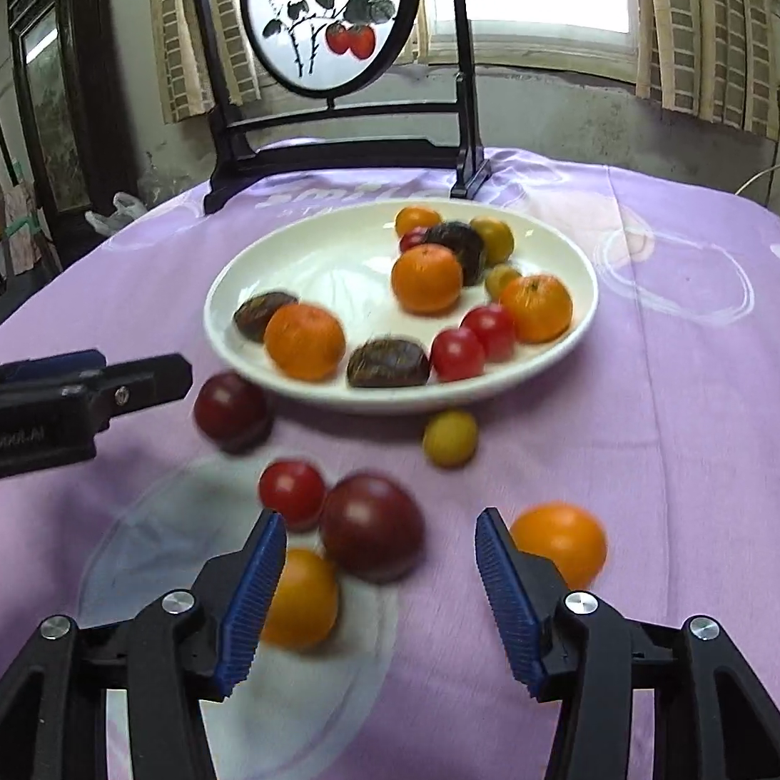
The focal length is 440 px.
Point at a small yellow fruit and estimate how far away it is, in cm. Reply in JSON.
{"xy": [449, 437], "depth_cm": 19.1}
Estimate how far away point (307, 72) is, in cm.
42.5
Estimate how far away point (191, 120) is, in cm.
114.1
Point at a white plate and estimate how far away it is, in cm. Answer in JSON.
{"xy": [323, 264], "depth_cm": 34.0}
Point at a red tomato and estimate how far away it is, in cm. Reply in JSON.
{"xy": [292, 492], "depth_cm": 17.4}
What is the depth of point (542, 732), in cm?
11.3
